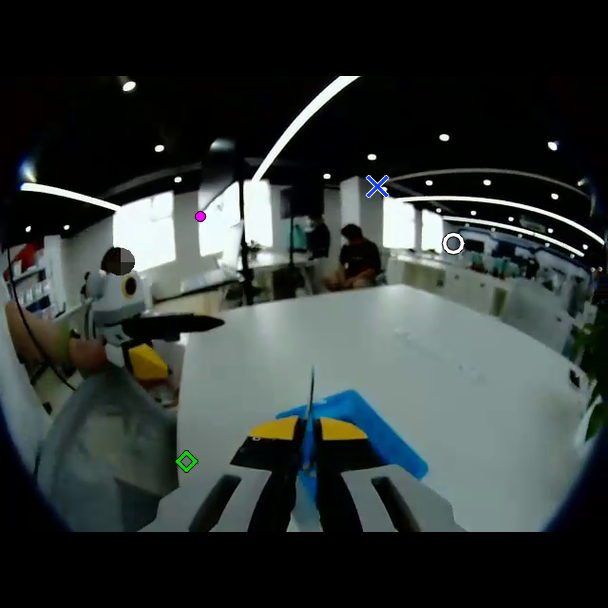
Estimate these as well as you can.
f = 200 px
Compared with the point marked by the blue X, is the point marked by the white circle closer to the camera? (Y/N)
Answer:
N
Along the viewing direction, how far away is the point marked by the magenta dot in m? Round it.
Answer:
3.3 m
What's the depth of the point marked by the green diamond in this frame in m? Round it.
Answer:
0.2 m
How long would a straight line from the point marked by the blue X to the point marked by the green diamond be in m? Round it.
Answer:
4.6 m
